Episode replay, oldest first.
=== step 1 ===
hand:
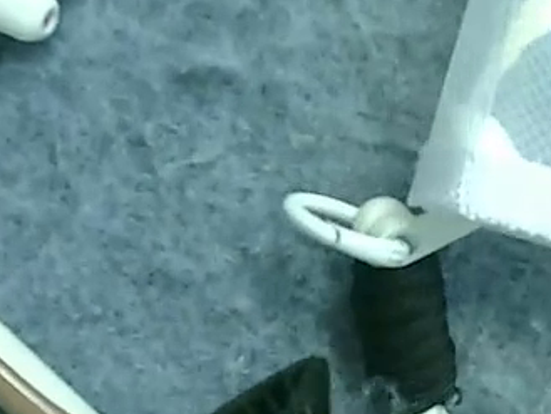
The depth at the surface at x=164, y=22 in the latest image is 15.0 centimeters.
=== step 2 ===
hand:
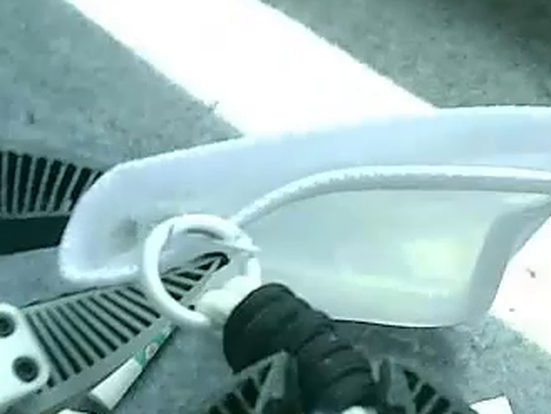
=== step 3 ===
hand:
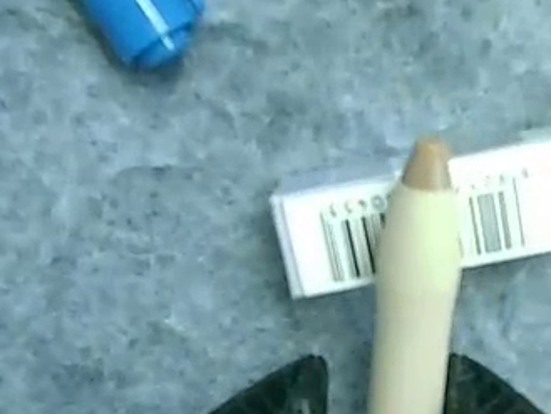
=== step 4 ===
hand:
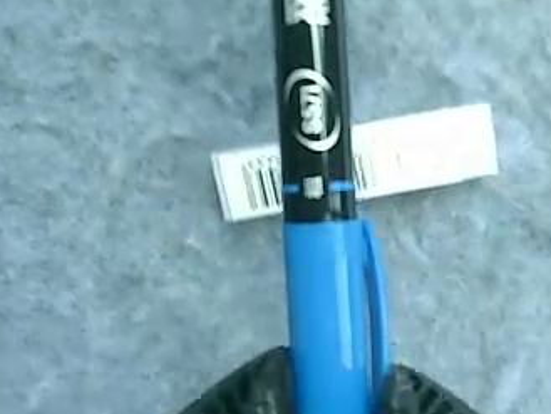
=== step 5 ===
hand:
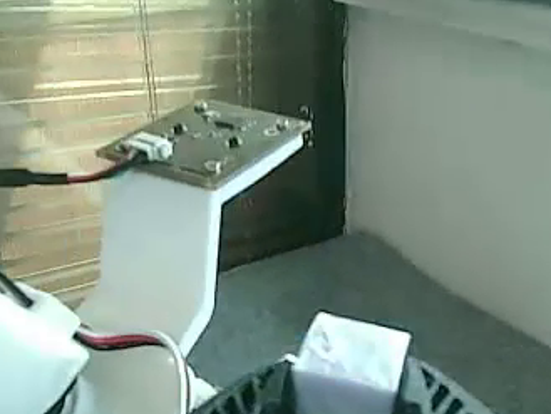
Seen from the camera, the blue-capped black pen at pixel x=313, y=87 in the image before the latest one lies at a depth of 12.3 centimeters.
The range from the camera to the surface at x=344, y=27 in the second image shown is 46.8 centimeters.
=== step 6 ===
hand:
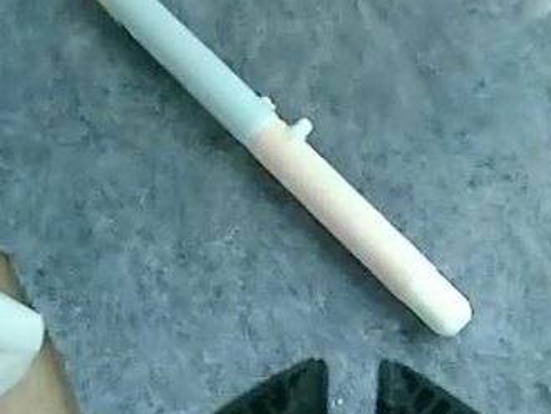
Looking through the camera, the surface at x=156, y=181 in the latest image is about 21.0 centimeters away.
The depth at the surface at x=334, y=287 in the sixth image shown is 19.6 centimeters.
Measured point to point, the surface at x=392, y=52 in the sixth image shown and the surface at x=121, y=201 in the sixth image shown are 8.5 centimeters apart.
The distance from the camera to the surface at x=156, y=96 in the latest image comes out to 21.8 centimeters.
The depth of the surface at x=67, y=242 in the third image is 12.4 centimeters.
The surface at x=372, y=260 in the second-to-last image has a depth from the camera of 76.6 centimeters.
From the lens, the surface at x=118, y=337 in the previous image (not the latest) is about 18.0 centimeters away.
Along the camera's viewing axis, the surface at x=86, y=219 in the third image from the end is 18.4 centimeters out.
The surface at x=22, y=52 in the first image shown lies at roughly 15.4 centimeters from the camera.
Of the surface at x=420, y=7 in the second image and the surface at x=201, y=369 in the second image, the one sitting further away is the surface at x=420, y=7 in the second image.
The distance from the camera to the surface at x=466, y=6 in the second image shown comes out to 47.9 centimeters.
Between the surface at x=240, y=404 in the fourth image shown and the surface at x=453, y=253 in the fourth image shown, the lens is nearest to the surface at x=240, y=404 in the fourth image shown.
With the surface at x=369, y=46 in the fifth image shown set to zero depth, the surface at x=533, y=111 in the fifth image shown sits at -17.2 centimeters.
